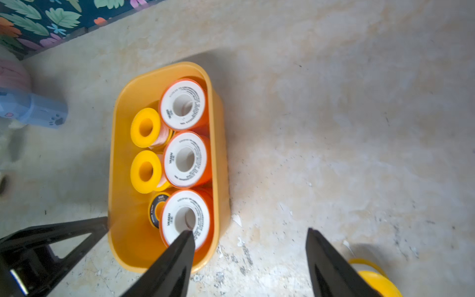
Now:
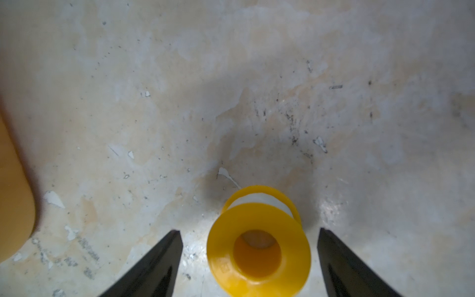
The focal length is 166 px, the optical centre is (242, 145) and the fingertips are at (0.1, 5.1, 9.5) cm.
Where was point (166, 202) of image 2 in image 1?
[304, 247]
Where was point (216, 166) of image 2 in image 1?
[342, 239]
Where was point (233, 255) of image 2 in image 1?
out of view
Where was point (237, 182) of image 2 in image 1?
[354, 253]
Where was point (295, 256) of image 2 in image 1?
out of view
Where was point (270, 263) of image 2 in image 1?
out of view
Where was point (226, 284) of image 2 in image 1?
out of view
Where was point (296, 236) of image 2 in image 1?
out of view
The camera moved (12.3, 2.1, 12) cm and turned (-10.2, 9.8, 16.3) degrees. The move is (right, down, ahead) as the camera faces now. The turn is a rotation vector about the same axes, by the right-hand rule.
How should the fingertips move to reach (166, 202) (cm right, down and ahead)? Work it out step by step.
Same point in image 1: (304, 247)
Lens distortion: small
With the camera's turn undone = (304, 247) rotated by (10.2, -9.8, -16.3) degrees = (289, 192)
Disparity in x = 289 − 166 = 123 px
Pixels from centre = 289 − 242 = 47 px
Depth = (focal length × move right − pixels from centre × move ahead) ÷ disparity = (166 × 12.3 − 47 × 12) ÷ 123 = (2041.8 − 564) ÷ 123 = 1477.8 ÷ 123 = 12.0 cm
Right of the camera ≈ -5.6 cm
Down from the camera ≈ 3.9 cm
Offset = (right, down, depth) − fingertips = (-5.6, 3.9, 12.0) − (0.1, 5.1, 9.5) = (-5.7, -1.2, 2.5) cm
Would the fingertips close on that exact spot? no
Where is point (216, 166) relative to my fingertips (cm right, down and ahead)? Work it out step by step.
Same point in image 1: (342, 239)
Lens distortion: small
With the camera's turn undone = (342, 239) rotated by (10.2, -9.8, -16.3) degrees = (317, 175)
Disparity in x = 317 − 216 = 101 px
Pixels from centre = 317 − 242 = 75 px
Depth = (focal length × move right − pixels from centre × move ahead) ÷ disparity = (166 × 12.3 − 75 × 12) ÷ 101 = (2041.8 − 900) ÷ 101 = 1141.8 ÷ 101 = 11.3 cm
Right of the camera = (x − centre x) × depth ÷ focal length = (216 − 242) × 11.3 ÷ 166 = -1.8 cm
Down from the camera = (y − centre y) × depth ÷ focal length = (166 − 145) × 11.3 ÷ 166 = 1.4 cm
Offset = (right, down, depth) − fingertips = (-1.8, 1.4, 11.3) − (0.1, 5.1, 9.5) = (-1.9, -3.7, 1.8) cm
Would the fingertips close on that exact spot? no
